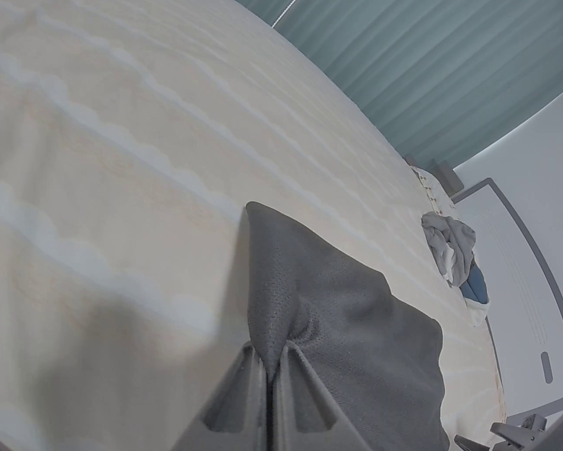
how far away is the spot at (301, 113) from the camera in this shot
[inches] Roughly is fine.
14
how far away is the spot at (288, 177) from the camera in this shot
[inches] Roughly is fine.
9
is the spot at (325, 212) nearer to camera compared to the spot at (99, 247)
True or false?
false
